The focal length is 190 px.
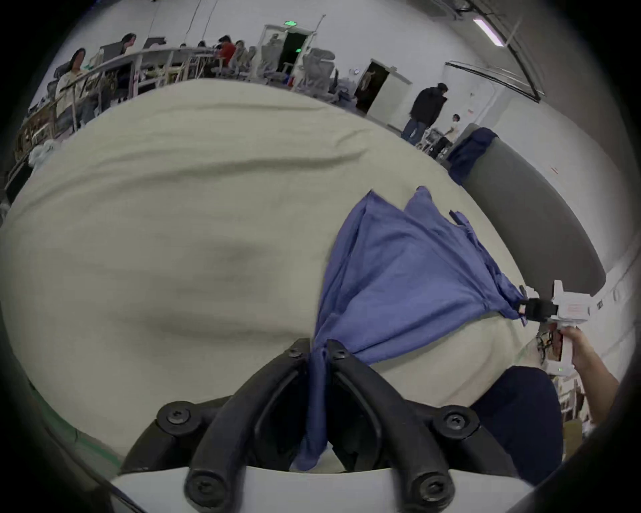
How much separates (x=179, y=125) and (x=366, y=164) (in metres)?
0.428

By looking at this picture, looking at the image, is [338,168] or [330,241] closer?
[330,241]

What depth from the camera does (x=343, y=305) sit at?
0.152 meters

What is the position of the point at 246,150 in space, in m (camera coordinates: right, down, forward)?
(-0.119, -0.172, 0.261)

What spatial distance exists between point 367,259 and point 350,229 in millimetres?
42

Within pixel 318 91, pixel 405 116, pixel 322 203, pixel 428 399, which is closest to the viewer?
pixel 428 399

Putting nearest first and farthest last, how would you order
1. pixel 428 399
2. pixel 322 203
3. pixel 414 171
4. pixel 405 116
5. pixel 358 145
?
pixel 428 399, pixel 322 203, pixel 358 145, pixel 414 171, pixel 405 116

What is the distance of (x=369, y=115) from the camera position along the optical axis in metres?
5.574

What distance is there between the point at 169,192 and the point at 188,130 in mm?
201

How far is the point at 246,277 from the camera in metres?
0.150

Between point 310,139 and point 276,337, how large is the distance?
413mm

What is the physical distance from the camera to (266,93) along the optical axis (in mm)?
622

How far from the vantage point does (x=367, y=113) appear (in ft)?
18.146

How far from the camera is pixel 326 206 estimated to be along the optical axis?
249 mm

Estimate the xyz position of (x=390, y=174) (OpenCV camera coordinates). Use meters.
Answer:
(0.184, -0.219, 0.446)

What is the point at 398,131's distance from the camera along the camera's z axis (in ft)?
19.595

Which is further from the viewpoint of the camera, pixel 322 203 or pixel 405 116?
pixel 405 116

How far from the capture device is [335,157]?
366 millimetres

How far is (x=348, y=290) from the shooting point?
0.524 ft

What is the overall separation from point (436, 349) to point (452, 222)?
40.8 centimetres

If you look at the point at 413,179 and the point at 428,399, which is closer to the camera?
the point at 428,399

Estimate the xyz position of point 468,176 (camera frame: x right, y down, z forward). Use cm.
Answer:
(107.7, -59.0, 103.1)

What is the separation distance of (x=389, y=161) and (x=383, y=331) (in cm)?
54.6
